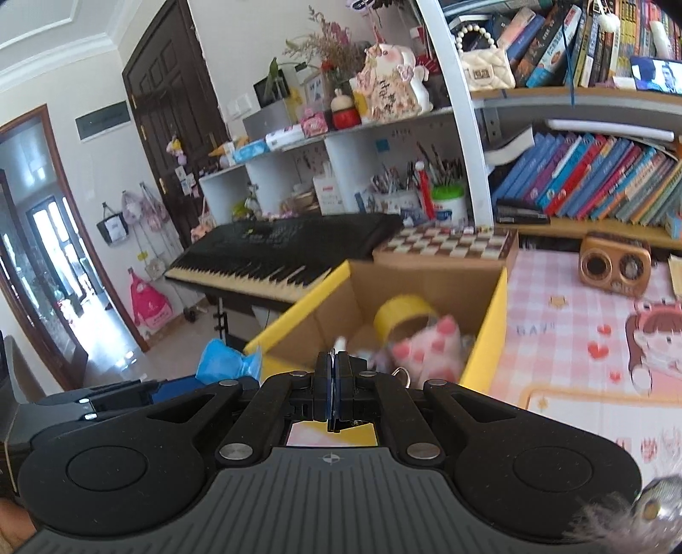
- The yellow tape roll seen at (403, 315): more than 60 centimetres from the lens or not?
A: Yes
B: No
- B
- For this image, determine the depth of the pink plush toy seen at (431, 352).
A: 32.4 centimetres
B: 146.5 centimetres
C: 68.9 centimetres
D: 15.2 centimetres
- A
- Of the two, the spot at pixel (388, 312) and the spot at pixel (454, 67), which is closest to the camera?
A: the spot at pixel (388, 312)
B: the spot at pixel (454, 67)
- A
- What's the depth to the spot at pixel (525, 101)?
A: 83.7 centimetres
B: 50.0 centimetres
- B
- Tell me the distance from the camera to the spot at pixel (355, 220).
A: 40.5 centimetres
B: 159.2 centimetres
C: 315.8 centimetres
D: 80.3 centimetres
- D
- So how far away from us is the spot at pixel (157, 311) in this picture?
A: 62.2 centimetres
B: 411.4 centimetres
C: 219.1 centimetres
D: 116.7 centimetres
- C
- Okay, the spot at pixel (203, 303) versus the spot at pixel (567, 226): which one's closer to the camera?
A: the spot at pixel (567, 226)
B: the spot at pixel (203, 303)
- A
